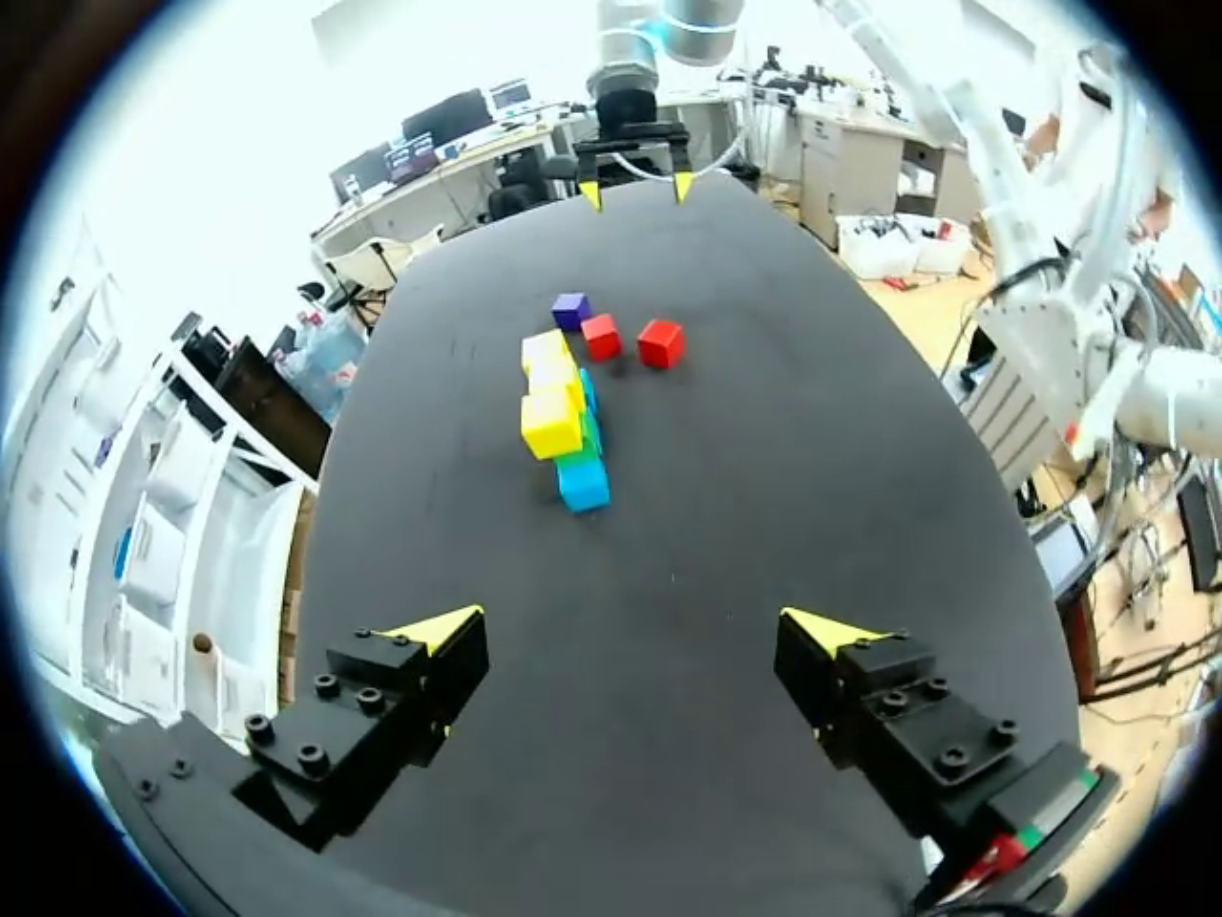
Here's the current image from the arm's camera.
**Question:** Compared to the red cube at (659,344), is the gripped blue cube at (583,482) down or up on screen?
**Answer:** Down

**Question:** width of the yellow cube at (548,419) less than 2.3 cm? True or false?
**Answer:** False

**Question:** If the yellow cube at (548,419) stays put, does the purple cube at (569,310) need a nudge closer to the camera or farther from the camera to meet it?
**Answer:** Closer

